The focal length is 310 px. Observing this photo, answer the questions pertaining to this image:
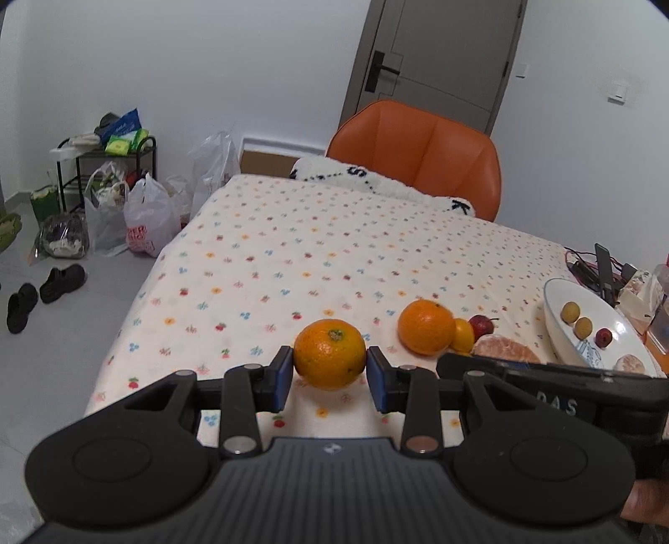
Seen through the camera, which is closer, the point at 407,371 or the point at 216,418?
the point at 407,371

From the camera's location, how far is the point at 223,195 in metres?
0.371

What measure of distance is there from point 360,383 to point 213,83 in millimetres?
1688

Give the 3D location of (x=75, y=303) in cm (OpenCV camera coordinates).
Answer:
(-111.3, 10.3, 100.6)

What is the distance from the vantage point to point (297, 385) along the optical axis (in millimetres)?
181

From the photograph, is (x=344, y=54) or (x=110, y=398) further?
(x=344, y=54)

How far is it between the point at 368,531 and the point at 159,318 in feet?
0.666

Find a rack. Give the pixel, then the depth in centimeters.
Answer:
(78,174), 134.6 centimeters

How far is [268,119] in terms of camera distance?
4.842ft

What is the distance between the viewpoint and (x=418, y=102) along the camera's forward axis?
1.461 meters

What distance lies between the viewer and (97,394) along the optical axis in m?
0.135

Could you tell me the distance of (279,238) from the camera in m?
0.316

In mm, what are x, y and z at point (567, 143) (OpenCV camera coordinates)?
(1047, -605, 989)

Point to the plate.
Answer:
[556, 334]

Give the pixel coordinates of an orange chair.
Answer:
(418,155)

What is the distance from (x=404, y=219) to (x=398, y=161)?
45.3 cm

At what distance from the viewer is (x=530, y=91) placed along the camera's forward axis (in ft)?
3.871

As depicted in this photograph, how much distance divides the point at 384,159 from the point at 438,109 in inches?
40.12

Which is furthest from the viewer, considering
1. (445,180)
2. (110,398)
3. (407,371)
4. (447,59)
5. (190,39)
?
(447,59)

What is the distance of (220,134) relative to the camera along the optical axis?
130.7 centimetres
